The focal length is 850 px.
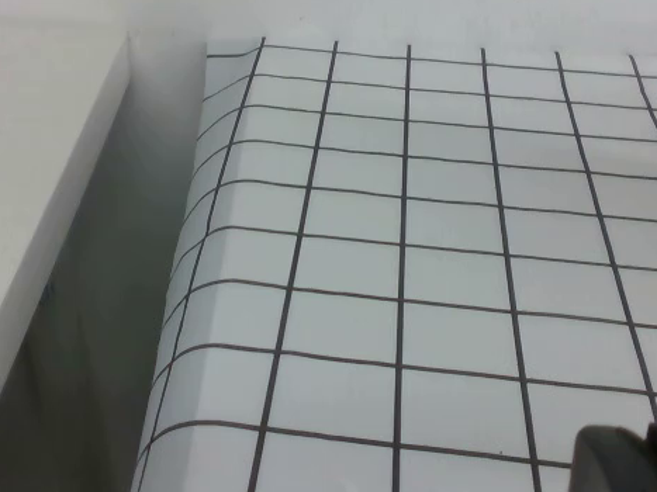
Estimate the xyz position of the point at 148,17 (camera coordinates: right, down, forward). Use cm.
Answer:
(-11.8, -15.0, 56.3)

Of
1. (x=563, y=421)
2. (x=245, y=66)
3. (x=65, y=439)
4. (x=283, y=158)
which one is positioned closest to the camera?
(x=563, y=421)

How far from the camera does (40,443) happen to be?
0.684m

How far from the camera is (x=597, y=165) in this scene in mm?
475

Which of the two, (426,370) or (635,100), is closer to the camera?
(426,370)

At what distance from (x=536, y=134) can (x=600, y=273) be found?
12.4cm

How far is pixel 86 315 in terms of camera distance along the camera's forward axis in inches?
27.80

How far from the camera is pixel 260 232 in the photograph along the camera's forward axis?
40.9 cm

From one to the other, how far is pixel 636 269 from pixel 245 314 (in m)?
0.187

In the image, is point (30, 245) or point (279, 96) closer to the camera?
point (30, 245)

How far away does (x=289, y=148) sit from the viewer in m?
0.469

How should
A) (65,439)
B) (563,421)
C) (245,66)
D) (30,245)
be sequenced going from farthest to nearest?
(65,439) > (245,66) > (30,245) > (563,421)

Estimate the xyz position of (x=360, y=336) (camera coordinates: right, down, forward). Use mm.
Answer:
(14, 38, 357)

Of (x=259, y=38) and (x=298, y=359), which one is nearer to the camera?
(x=298, y=359)

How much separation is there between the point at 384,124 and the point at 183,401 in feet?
0.764

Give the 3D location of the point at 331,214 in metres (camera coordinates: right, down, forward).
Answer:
(0.001, -0.016, 0.424)

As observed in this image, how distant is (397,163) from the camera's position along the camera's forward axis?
463mm

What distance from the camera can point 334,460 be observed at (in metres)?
0.306

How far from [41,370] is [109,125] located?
0.221 m

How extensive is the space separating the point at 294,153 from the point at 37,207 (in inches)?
5.43

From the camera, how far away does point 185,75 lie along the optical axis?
1.928 feet

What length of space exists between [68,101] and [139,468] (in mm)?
260

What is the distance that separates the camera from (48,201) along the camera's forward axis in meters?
0.419
